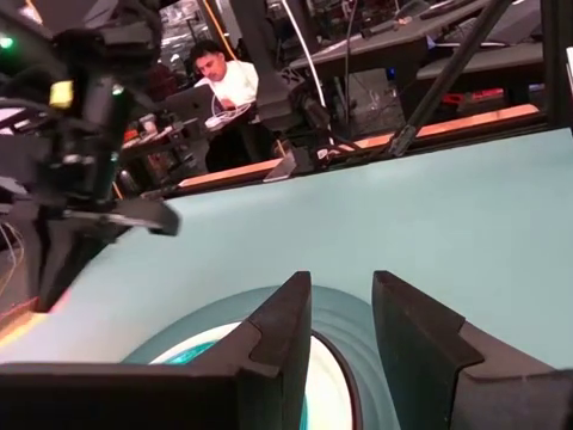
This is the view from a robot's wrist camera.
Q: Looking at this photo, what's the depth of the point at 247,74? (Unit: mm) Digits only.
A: 2623
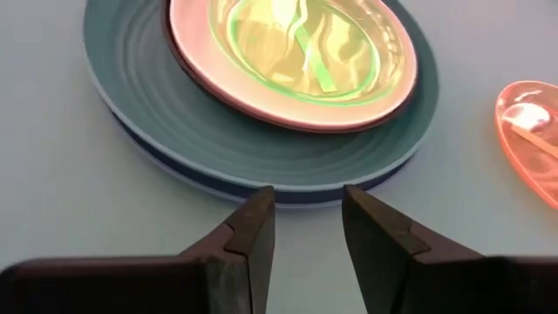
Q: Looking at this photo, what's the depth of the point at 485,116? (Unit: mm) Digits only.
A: 262
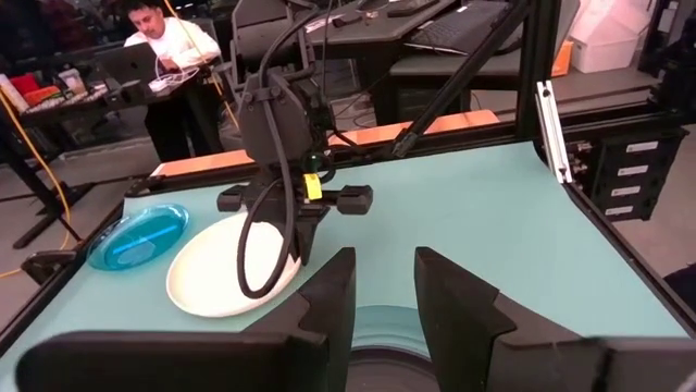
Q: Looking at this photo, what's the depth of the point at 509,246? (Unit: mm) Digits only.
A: 410
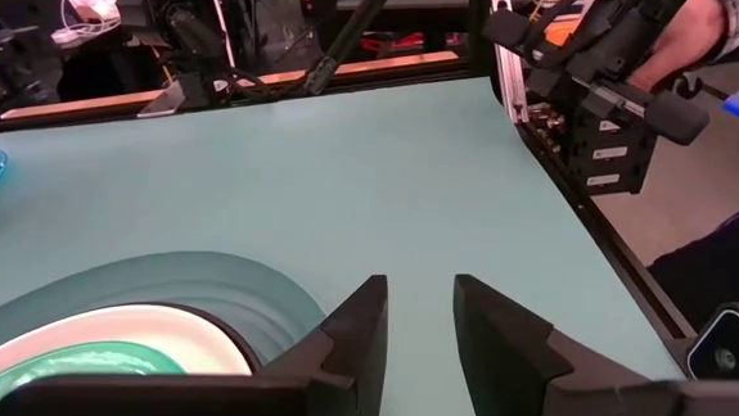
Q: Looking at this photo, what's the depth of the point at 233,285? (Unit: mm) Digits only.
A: 243
